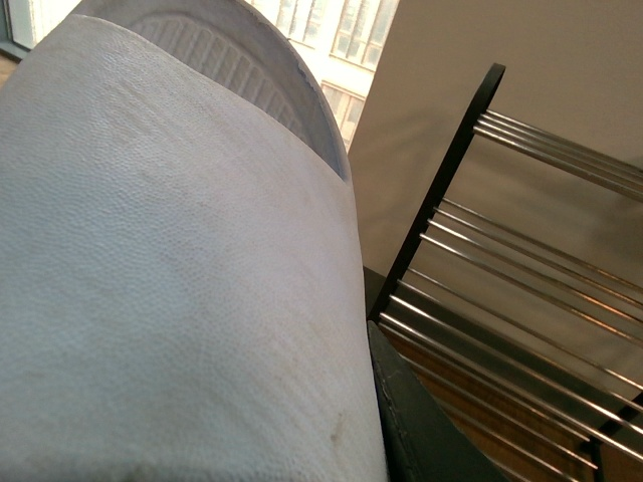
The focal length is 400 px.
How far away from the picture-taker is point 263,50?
0.094m

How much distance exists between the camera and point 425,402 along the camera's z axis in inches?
2.75

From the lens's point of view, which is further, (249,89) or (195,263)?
(249,89)

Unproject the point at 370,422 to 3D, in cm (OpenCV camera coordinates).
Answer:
(0.8, 3.1, 6.9)

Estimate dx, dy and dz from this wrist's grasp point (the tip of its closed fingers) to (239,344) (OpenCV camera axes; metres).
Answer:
(-0.020, -0.008, -0.043)

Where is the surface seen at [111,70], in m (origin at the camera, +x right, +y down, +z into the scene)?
(-0.036, -0.030, 0.067)

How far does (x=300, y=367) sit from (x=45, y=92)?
6.2 centimetres

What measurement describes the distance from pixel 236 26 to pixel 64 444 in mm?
88

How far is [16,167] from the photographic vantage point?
6.0cm

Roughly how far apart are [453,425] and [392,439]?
0.42 inches

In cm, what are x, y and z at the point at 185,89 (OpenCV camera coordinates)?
(-2.4, -2.7, 6.9)

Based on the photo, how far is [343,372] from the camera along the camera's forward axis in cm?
7.1

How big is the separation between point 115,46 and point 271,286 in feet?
0.165

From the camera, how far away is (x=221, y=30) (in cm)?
9.3

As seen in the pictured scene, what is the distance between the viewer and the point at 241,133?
71 millimetres

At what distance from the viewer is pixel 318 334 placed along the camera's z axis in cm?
6.7

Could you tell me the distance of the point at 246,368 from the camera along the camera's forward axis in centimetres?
5.8

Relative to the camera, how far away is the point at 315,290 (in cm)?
6.9

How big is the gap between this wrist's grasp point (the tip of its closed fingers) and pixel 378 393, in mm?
30

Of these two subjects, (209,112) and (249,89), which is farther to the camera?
(249,89)

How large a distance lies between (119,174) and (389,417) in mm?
58
